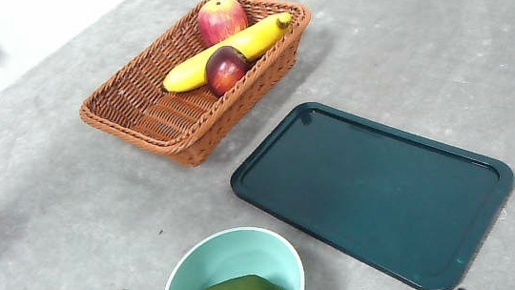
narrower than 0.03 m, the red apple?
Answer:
no
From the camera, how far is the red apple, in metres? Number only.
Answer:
0.587
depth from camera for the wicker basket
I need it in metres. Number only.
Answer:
0.595
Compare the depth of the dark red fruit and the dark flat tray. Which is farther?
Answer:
dark red fruit
